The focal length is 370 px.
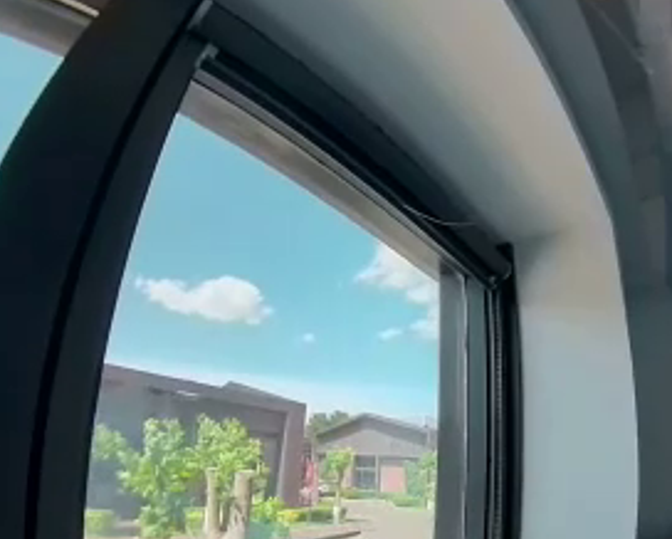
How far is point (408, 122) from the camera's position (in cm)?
70.1

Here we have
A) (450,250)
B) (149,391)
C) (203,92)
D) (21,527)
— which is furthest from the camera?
(450,250)

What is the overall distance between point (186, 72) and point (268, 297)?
300mm

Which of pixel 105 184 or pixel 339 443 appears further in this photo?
pixel 339 443

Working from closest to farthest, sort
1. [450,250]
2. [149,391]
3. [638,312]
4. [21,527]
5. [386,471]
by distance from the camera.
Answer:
[21,527] → [149,391] → [386,471] → [450,250] → [638,312]

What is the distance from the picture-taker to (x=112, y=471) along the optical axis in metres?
0.327

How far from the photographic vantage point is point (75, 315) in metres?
0.263

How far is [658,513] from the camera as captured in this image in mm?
1035

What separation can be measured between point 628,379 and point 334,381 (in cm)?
63.1

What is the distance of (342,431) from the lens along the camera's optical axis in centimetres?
56.5

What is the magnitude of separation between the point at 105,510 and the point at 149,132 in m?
0.393

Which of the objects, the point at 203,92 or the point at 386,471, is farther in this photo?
the point at 386,471

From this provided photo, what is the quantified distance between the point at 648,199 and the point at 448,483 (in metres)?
1.107

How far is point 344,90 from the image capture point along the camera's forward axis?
2.145ft

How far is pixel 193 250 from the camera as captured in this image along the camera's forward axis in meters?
0.466

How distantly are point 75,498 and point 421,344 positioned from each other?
0.689 metres

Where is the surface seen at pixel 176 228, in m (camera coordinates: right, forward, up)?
(-0.193, 0.455, 0.056)

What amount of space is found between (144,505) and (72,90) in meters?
0.424

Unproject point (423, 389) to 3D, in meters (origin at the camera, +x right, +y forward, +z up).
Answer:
(0.189, 0.754, -0.249)

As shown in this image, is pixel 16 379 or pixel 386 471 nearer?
pixel 16 379

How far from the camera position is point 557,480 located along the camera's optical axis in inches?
25.51

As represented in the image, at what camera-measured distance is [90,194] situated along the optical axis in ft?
0.977

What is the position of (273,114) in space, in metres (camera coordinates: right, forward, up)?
(-0.084, 0.522, 0.212)
